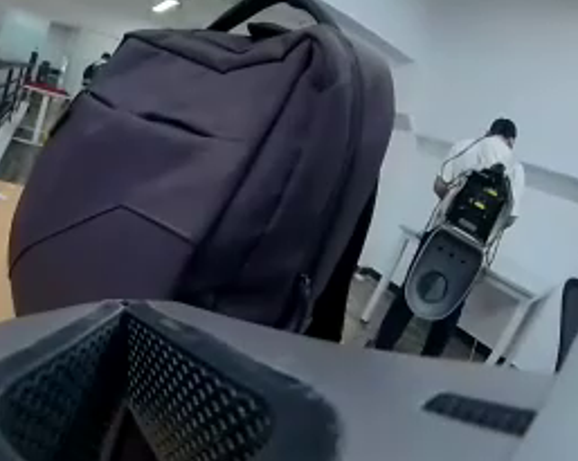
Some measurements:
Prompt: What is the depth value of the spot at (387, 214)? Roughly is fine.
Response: Roughly 364 cm

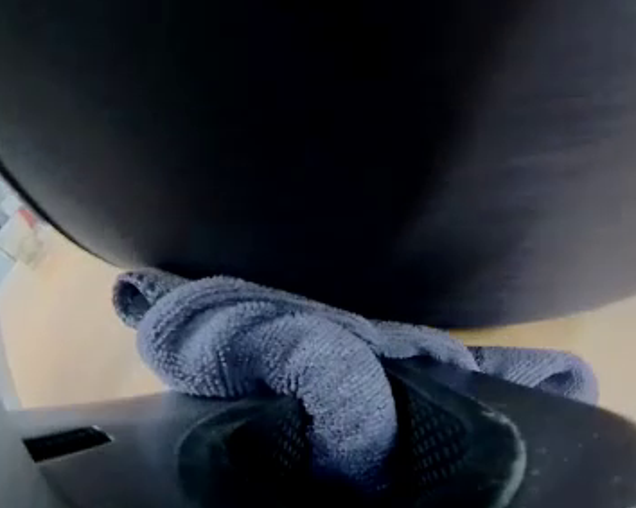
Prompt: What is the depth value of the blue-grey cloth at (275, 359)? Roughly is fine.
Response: Roughly 9 cm

